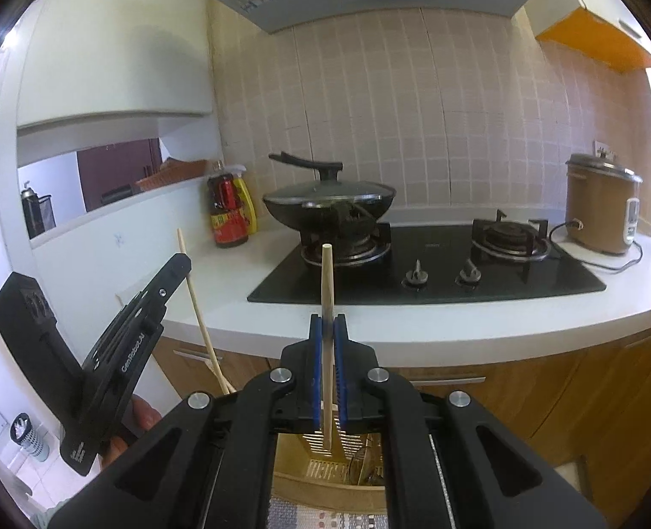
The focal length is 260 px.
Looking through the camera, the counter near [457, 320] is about 13.4 inches away.
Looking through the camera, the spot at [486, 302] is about 14.2 inches away.
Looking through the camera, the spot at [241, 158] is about 35.2 inches away.
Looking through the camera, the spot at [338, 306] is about 16.7 inches away.
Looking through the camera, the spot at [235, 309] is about 18.2 inches away.
